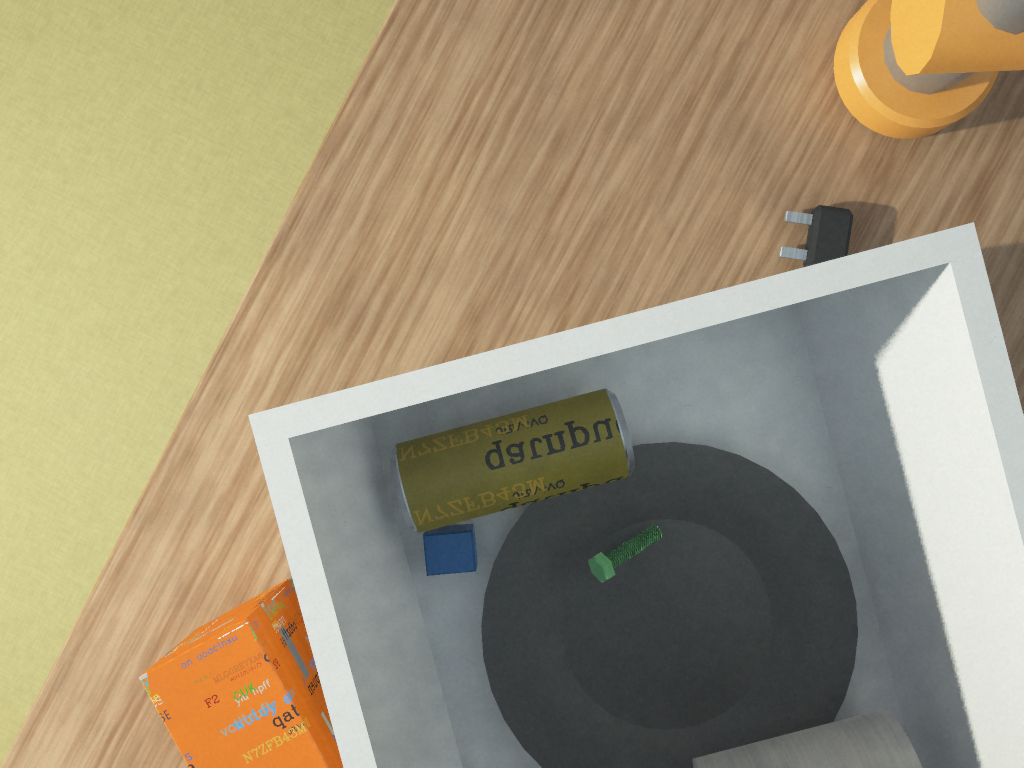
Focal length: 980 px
### How much larger is the depth of the plate at (669,616) than that of point (1012,453)? Roughly is fine. Reply in plain English.
by 215 millimetres

### How far apart, point to point, are the block at (450,550) and the can at (512,460)? Roughly is fine. Reply in plain English.
My estimate is 79 millimetres.

### How far away does the charger at (821,234) sit from the point where this was shot? Roughly is fine. Reply in plain English.
Approximately 595 millimetres.

### hey which is further back, point (903,430) or the block at (450,550)
Reply in plain English.
The block at (450,550).

